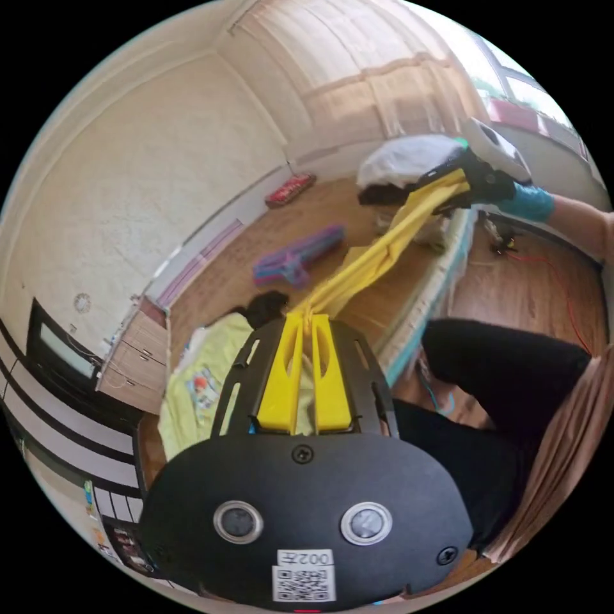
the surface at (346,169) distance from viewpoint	147 centimeters.
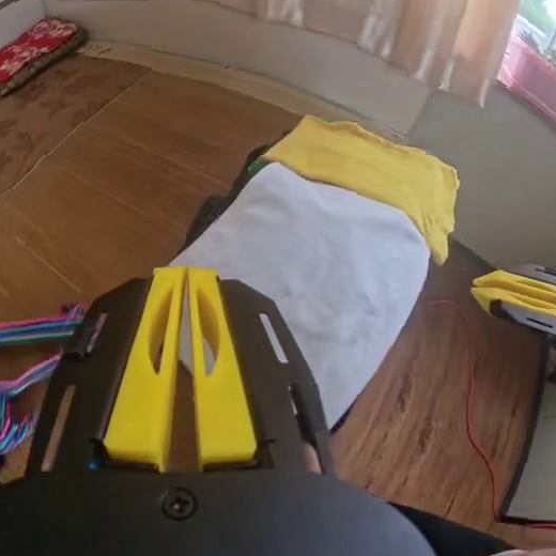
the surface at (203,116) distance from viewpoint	93 centimeters.
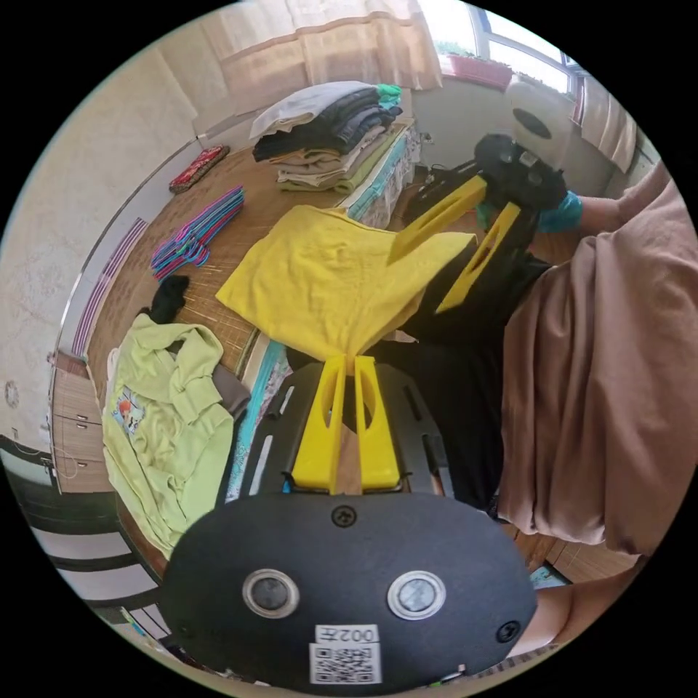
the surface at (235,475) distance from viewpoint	36 centimeters.
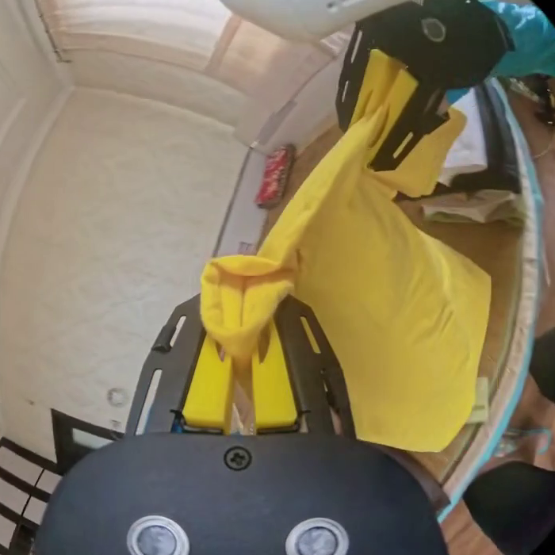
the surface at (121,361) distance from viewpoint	162 centimeters.
